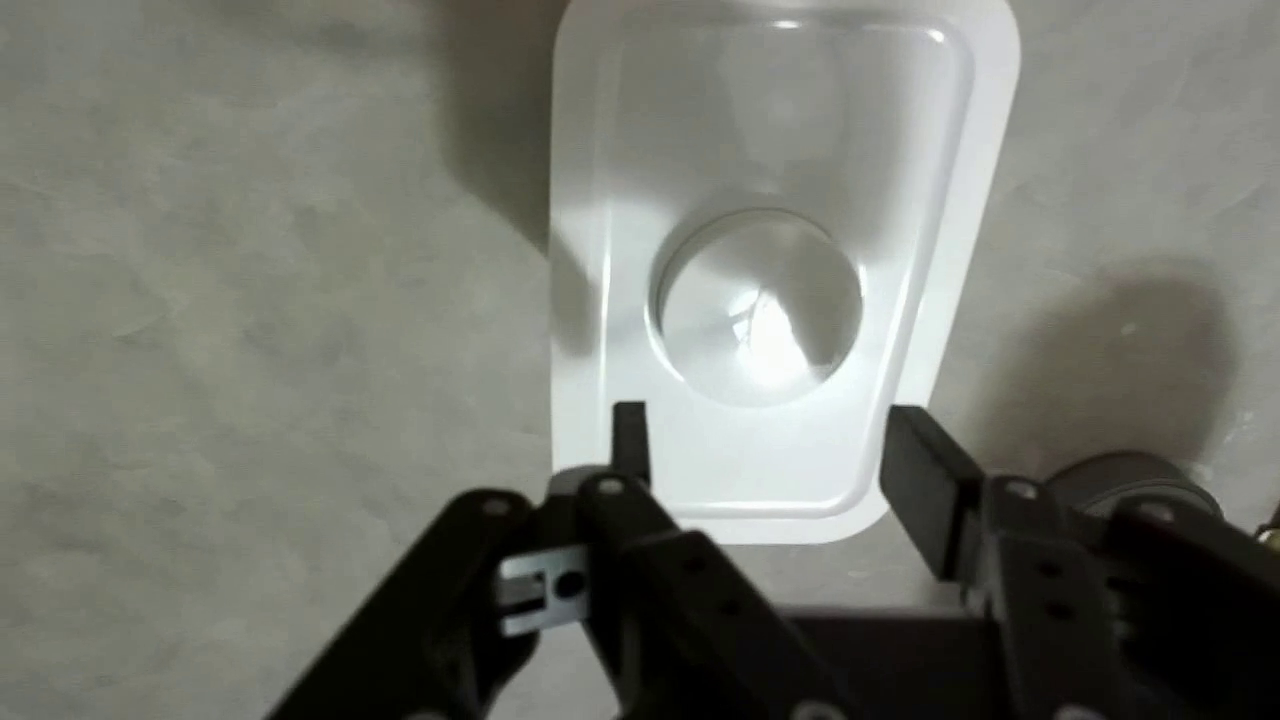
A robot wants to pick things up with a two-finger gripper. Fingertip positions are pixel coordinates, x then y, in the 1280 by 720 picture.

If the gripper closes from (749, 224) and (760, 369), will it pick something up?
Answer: No

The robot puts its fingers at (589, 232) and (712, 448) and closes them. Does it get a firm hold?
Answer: No

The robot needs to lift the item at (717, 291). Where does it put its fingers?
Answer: [[641, 376], [864, 222]]

